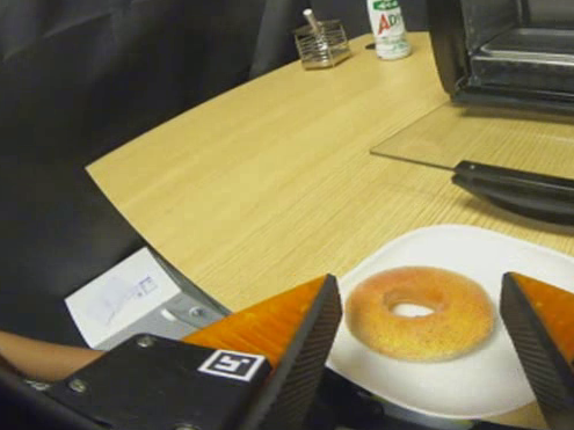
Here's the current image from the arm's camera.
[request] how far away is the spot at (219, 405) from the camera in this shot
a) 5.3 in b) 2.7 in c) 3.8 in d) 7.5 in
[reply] b
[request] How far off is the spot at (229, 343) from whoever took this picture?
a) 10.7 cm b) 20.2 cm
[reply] a
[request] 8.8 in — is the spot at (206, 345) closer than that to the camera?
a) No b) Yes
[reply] b
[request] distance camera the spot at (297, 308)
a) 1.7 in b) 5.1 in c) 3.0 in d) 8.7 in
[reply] b
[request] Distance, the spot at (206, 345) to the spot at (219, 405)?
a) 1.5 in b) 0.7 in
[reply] a
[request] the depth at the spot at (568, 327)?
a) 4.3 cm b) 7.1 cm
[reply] b
